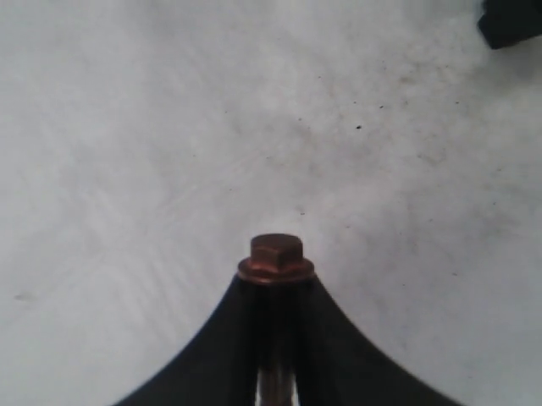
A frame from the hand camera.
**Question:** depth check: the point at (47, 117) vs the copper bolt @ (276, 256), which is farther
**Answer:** the point at (47, 117)

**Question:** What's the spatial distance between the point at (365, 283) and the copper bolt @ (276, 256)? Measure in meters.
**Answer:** roughly 0.156 m

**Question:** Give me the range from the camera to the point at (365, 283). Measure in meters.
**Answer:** roughly 0.244 m

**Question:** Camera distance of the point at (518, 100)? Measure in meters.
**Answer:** roughly 0.252 m

